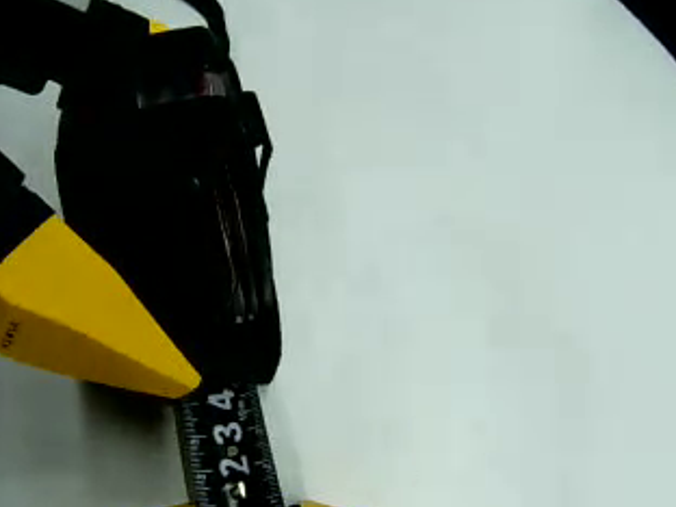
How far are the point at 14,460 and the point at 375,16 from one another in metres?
0.278

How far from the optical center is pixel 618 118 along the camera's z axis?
0.226m

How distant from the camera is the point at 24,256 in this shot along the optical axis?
0.232 ft

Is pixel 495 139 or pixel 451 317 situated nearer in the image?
pixel 451 317

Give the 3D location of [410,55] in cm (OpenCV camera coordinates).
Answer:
(4.2, -10.3, 22.5)

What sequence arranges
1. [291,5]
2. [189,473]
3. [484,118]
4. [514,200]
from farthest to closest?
[291,5], [484,118], [514,200], [189,473]

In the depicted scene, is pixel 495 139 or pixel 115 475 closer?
pixel 115 475

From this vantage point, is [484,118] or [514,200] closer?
[514,200]

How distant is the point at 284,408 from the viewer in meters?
0.135

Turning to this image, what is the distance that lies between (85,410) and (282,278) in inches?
3.18

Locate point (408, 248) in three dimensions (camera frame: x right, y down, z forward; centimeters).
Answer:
(2.6, -0.2, 16.7)

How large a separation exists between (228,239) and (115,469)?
0.269 ft

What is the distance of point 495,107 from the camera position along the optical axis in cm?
21.2

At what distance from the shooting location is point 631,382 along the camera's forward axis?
0.150 meters

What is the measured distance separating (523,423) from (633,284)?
86 mm

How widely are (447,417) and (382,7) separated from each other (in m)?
0.228

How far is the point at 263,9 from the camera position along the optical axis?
0.797 ft

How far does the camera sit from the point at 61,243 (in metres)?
0.079

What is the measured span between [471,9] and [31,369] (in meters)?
0.308

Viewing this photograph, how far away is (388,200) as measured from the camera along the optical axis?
177 mm

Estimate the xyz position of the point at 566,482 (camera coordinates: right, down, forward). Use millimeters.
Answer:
(83, 75, 130)

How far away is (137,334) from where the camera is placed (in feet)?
0.287

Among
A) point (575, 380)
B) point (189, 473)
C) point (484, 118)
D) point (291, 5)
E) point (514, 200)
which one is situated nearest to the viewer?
point (189, 473)
